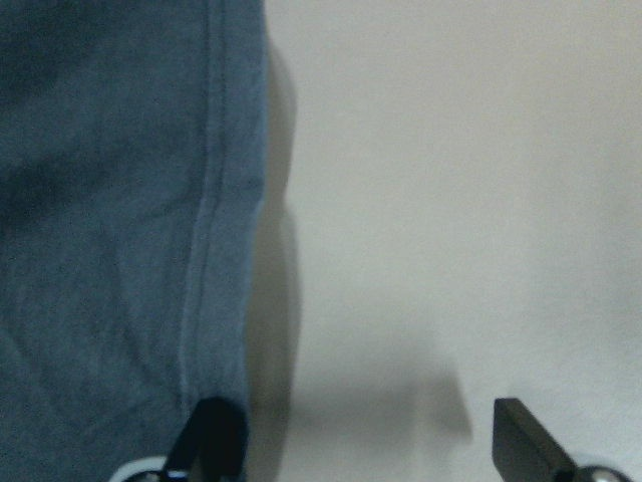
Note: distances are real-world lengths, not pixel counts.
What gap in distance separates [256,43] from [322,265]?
8.8 centimetres

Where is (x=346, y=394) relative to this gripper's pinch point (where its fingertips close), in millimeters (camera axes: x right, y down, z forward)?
(-4, -2, 12)

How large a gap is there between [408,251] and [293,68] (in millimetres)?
86

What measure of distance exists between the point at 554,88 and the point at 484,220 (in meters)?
0.06

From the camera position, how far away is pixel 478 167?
0.600 ft

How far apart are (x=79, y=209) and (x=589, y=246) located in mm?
191

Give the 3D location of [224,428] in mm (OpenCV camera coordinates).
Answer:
(-32, 59, 143)

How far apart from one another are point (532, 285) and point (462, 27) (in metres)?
0.11

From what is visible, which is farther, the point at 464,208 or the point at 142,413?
the point at 464,208

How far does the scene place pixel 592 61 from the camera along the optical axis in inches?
7.46

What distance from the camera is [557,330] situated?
174 millimetres

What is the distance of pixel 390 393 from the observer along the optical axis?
172 millimetres

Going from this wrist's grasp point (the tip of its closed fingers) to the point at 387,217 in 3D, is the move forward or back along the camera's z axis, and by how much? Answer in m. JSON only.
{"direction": "forward", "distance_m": 0.020}

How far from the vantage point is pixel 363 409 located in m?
0.17

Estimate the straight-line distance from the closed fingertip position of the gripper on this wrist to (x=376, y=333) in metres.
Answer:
0.03

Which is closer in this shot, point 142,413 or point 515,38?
point 142,413

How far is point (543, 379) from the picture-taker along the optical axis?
0.564 ft

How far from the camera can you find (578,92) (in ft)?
0.61

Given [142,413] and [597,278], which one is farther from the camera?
[597,278]

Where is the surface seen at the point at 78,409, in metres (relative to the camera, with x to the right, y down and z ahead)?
(-0.083, 0.057, 0.154)

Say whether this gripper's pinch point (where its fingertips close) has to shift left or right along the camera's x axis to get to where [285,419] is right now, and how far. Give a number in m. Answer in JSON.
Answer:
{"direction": "left", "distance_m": 0.026}

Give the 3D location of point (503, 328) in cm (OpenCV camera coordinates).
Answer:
(6.6, 3.4, 17.4)

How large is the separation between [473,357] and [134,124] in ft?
0.50

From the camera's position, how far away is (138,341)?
159mm

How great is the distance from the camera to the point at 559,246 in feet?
0.59
